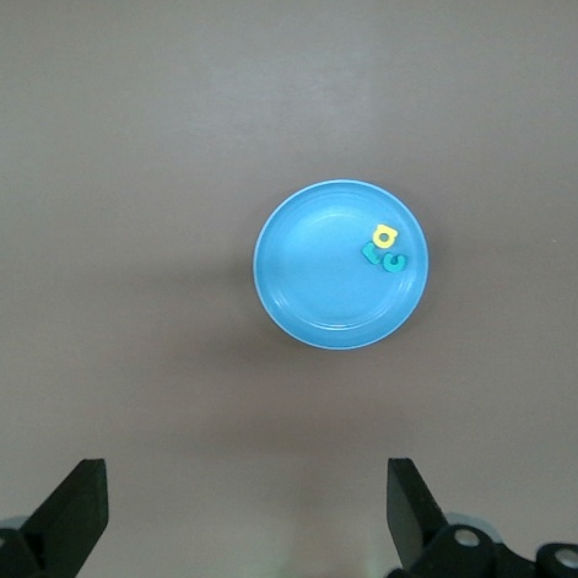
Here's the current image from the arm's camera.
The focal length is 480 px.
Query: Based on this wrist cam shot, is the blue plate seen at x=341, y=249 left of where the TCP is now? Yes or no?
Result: No.
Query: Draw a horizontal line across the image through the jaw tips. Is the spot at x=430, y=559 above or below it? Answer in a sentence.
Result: The spot at x=430, y=559 appears below the jaw tips in the image.
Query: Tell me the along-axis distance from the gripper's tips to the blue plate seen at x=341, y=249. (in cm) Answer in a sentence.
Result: For the fingertips to be even with the blue plate seen at x=341, y=249, the arm must advance 40.2 cm.
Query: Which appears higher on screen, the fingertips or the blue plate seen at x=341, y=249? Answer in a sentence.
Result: The blue plate seen at x=341, y=249 is higher in the picture.
